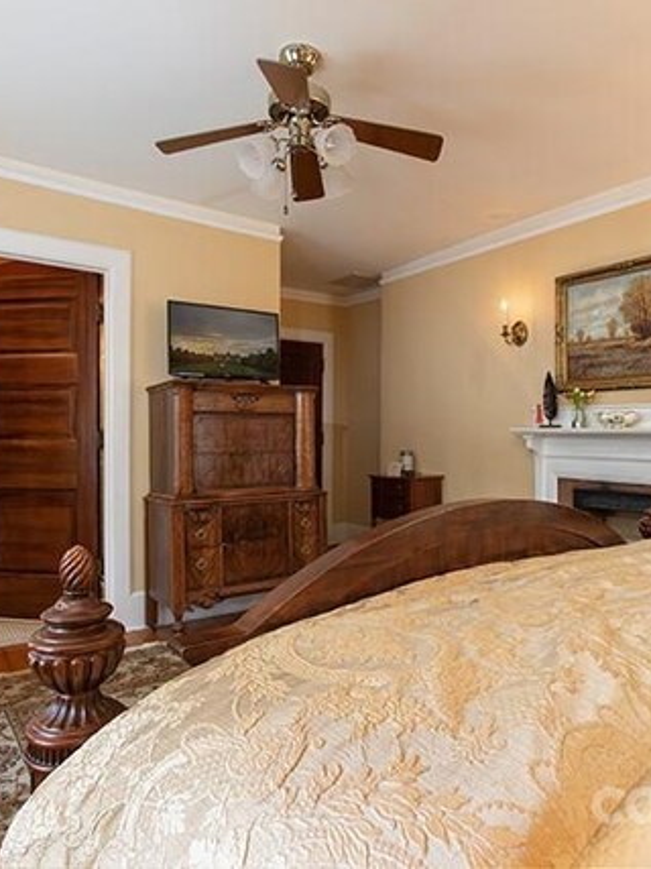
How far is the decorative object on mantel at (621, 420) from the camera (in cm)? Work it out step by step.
Edge pixels: (598, 419), (640, 419)
Real size ~ 25.5 cm
Size in the image = 640 - 598 = 42 px
Focal length ~ 600 px
Depth = focal length * real size / size in the image = 600 * 25.5 / 42 = 364.3 cm
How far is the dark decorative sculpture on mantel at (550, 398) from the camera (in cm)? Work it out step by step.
Edge pixels: (549, 371), (549, 425)
Real size ~ 36.6 cm
Size in the image = 425 - 371 = 54 px
Depth = focal length * real size / size in the image = 600 * 36.6 / 54 = 406.7 cm
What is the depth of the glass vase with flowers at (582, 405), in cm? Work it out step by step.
Edge pixels: (580, 387), (580, 428)
Real size ~ 26.1 cm
Size in the image = 428 - 387 = 41 px
Depth = focal length * real size / size in the image = 600 * 26.1 / 41 = 382.0 cm
